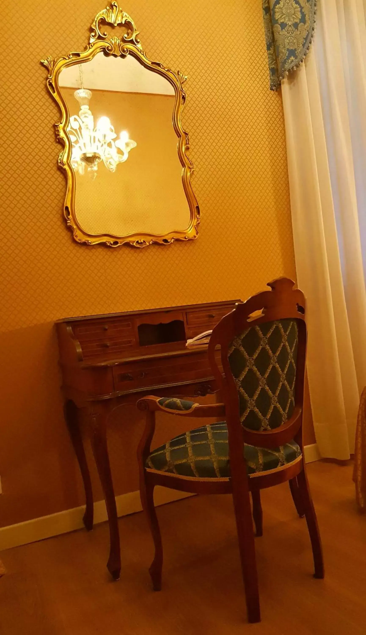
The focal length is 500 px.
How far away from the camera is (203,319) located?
2613mm

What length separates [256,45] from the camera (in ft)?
10.0

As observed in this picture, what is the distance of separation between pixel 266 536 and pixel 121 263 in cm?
147

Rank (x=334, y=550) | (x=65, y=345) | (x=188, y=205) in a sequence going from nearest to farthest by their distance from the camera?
(x=334, y=550) → (x=65, y=345) → (x=188, y=205)

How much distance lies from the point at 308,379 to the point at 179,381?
1282mm

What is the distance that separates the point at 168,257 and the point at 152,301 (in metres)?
0.26

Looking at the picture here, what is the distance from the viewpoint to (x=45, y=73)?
2.46m

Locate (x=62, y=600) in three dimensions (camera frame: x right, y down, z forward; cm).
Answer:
(-44, 103, 182)

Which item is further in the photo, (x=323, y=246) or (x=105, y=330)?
(x=323, y=246)

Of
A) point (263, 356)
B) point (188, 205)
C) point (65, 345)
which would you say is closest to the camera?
point (263, 356)

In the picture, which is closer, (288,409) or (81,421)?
(288,409)

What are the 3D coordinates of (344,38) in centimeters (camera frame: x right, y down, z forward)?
(102, -175, 316)

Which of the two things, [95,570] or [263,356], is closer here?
[263,356]

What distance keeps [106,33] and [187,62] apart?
1.57 ft

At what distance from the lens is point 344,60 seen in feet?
10.4

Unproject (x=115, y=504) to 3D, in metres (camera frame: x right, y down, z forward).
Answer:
(-0.27, 0.76, 2.04)

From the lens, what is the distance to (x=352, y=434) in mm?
3066

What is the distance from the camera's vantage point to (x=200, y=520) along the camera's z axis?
2400mm

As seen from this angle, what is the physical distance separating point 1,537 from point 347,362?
209 cm

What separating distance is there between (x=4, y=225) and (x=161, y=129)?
100cm

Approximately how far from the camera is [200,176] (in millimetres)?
2855

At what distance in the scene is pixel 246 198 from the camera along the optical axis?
2996 millimetres

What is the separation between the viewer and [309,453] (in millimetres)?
3059
